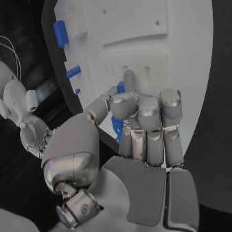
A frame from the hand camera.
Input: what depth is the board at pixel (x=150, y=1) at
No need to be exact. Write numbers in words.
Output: Sixty-two millimetres
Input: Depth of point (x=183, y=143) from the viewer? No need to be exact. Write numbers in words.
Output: One hundred thirty-one millimetres
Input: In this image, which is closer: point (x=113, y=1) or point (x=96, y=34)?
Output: Point (x=113, y=1)
